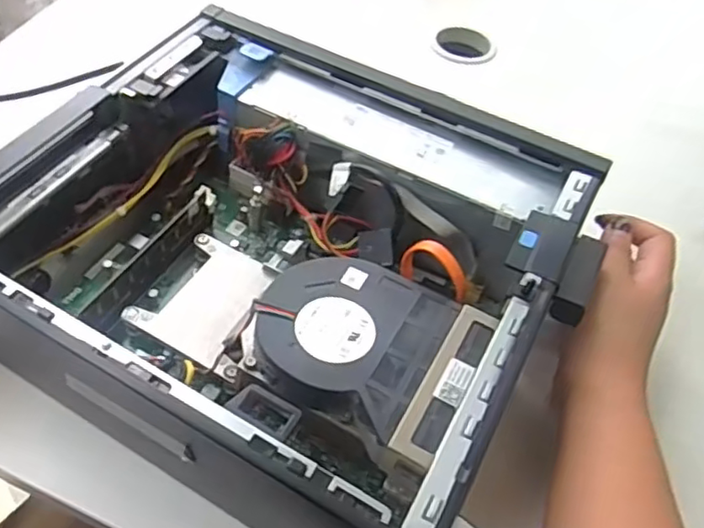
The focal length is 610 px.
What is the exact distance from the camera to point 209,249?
40.5 cm

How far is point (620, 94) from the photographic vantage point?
0.644m

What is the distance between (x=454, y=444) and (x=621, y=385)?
0.420 ft

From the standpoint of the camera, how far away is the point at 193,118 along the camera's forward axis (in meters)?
0.437

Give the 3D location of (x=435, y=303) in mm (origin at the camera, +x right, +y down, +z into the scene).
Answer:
(43, 22, 344)

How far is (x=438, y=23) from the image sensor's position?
67.8cm

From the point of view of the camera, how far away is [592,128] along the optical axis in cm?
59.6

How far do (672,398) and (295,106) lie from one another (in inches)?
12.46

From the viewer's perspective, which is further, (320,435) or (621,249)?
(621,249)

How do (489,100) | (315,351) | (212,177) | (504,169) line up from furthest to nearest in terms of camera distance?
(489,100) → (212,177) → (504,169) → (315,351)

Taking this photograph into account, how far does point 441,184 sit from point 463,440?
0.597 ft

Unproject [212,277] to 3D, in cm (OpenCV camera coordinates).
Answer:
(-9.4, 0.9, 39.1)

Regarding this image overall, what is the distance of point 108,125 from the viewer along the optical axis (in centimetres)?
39.6

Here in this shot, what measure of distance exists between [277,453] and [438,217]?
0.202m

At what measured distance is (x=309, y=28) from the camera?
65.1 cm

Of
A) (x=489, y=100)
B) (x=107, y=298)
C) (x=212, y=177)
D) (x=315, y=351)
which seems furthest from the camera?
(x=489, y=100)

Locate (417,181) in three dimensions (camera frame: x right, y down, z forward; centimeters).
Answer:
(3.8, -5.2, 40.1)

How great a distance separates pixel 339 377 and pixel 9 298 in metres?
0.173

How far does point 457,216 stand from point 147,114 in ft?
0.706

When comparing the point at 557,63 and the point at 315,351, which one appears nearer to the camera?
the point at 315,351

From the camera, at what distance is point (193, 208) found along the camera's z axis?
0.410 meters

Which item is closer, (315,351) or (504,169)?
(315,351)

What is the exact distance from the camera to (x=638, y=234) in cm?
41.5
